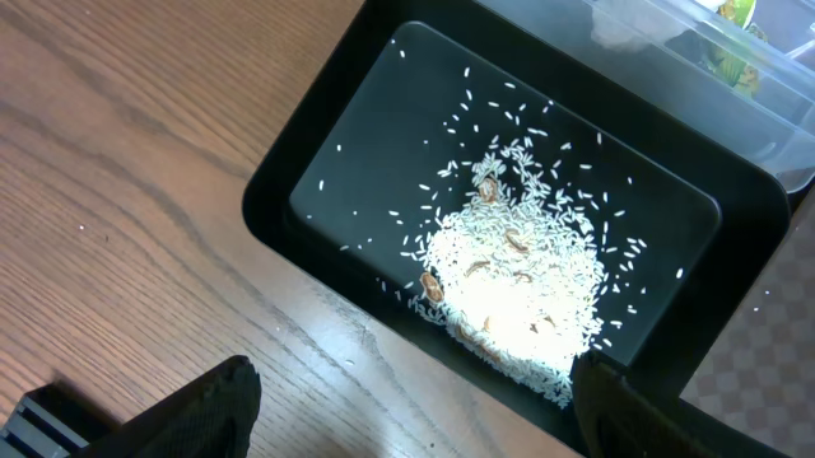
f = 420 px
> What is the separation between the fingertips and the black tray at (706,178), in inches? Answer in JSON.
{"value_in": 9.9}
